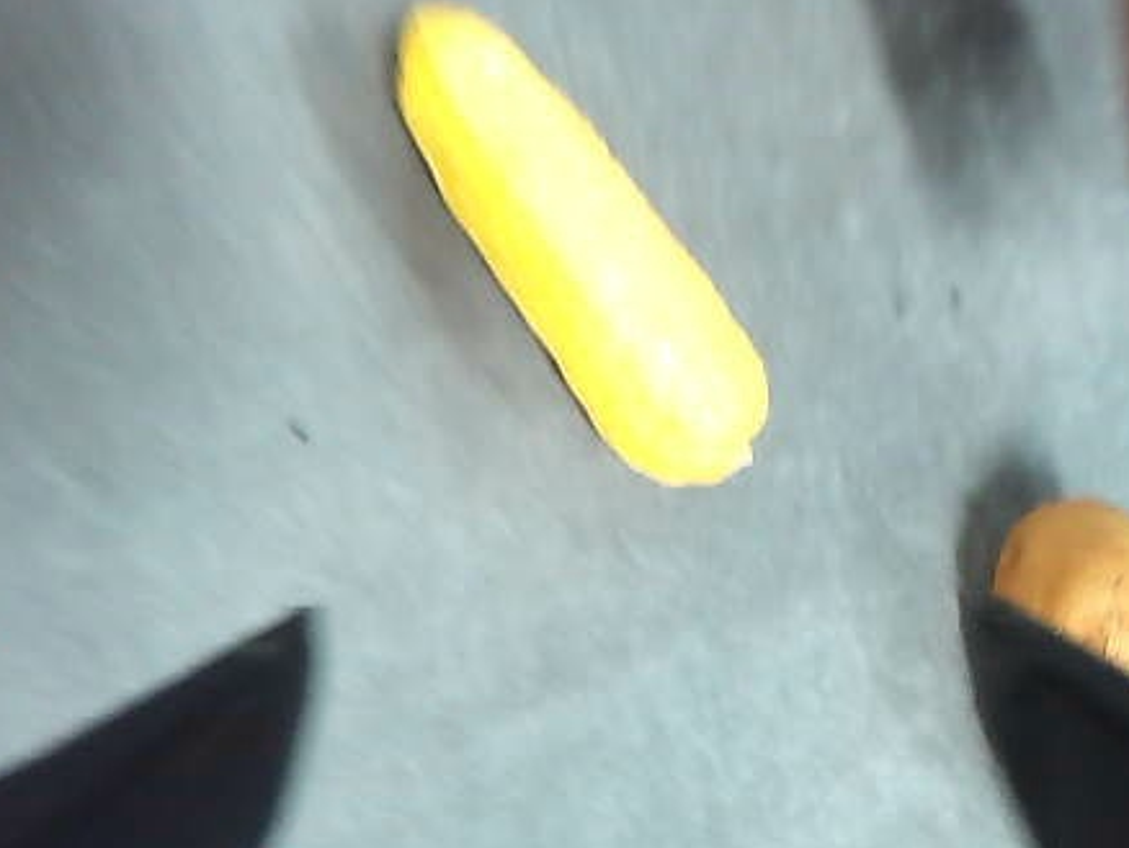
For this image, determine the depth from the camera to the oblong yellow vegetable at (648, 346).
About 27.9 cm.
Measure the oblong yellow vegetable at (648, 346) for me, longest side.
About 13.8 cm.
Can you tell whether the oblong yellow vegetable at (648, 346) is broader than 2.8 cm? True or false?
True.
